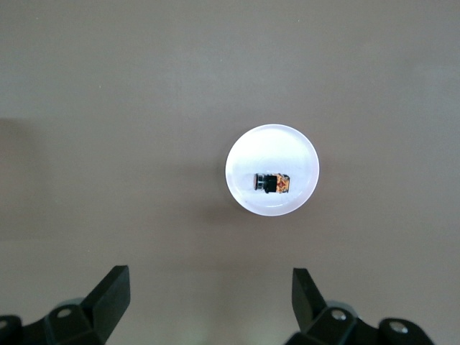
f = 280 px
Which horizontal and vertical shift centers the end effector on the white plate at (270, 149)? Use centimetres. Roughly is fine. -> 9 cm to the right; 6 cm up
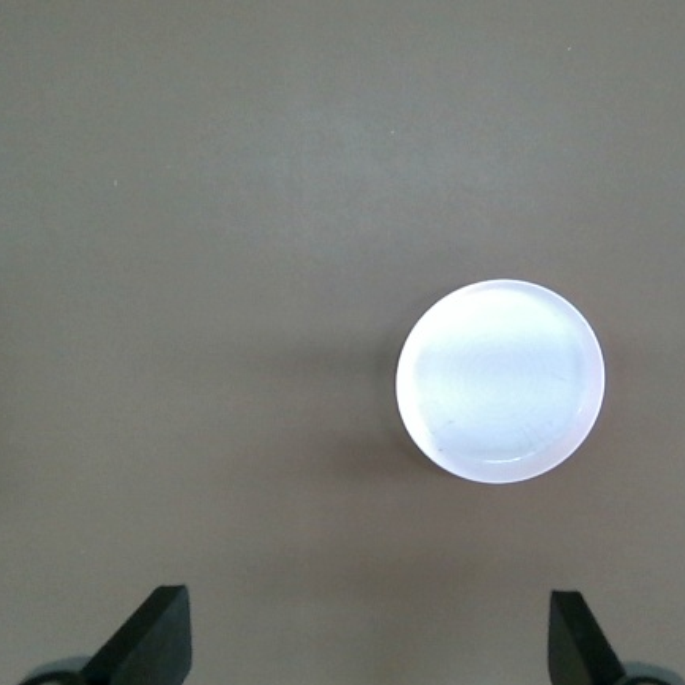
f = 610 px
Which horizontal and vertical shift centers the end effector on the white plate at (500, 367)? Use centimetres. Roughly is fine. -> 9 cm to the right; 3 cm up
